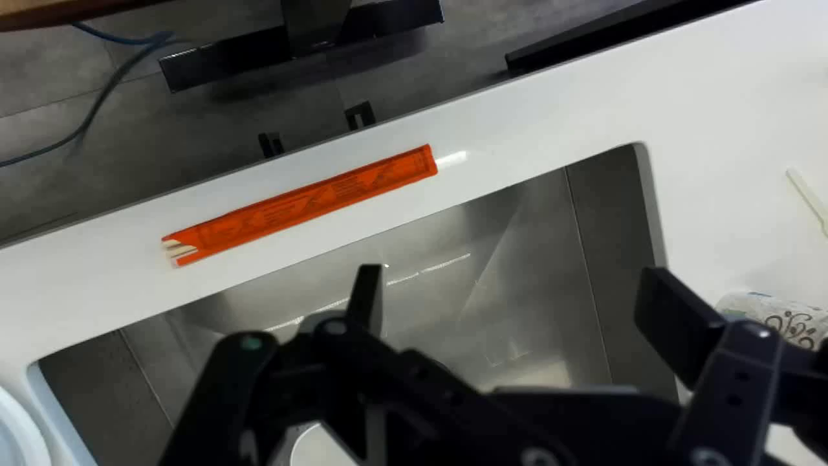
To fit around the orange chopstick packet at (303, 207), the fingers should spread 1.0 inches.
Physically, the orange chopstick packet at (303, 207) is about 8.7 inches in length.
